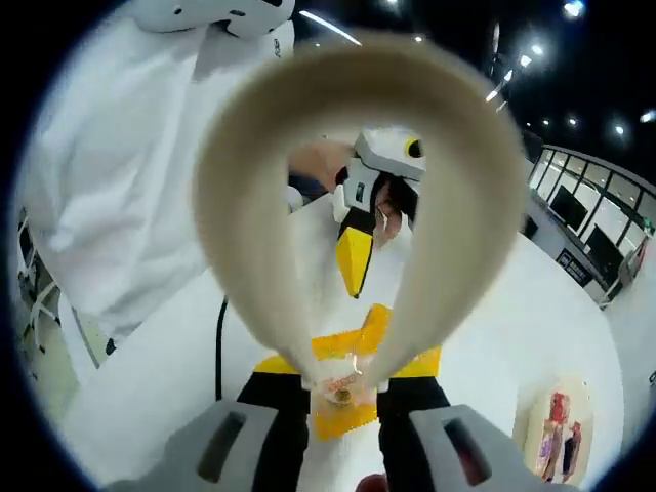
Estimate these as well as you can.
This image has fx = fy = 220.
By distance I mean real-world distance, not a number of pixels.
distance from the point at 446,375 to the point at 404,236 is roughly one hundred ninety-four millimetres
The depth offset of the point at 404,236 relative to the point at 346,252 is one hundred thirty-nine millimetres.
A straight line from the point at 207,343 to the point at 347,323 would be one hundred fourteen millimetres long.
From where the picture was taken, the point at 299,379 is about seventy-five millimetres away.
Seen from the camera, the point at 183,280 lies further off than the point at 207,343 by about thirty-one millimetres.
In camera coordinates, the point at 446,375 has a depth of one hundred fifty millimetres.
